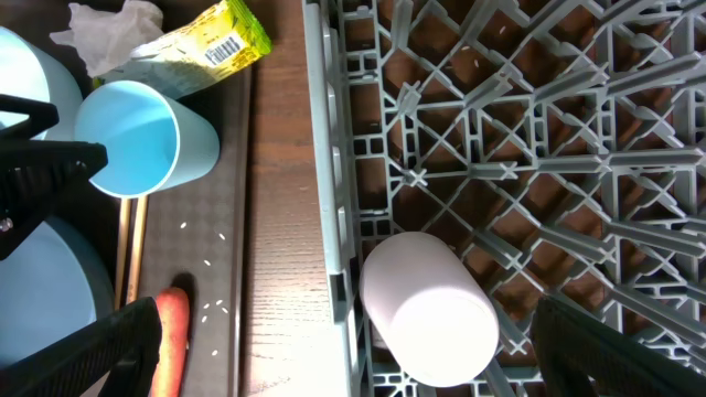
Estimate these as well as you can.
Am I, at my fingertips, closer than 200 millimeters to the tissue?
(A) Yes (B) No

B

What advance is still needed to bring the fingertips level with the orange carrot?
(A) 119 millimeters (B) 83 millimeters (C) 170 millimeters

C

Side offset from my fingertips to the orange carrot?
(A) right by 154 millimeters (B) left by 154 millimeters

B

